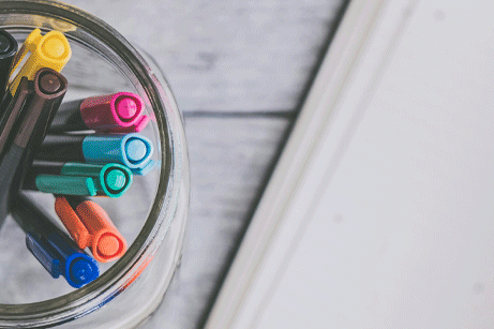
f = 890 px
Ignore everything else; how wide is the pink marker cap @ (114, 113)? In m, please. 0.010 m
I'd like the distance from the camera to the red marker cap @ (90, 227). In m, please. 0.246 m
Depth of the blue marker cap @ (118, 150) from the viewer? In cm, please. 22.7 cm
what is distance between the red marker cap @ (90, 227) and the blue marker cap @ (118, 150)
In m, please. 0.029 m
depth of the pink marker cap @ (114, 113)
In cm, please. 23.4 cm
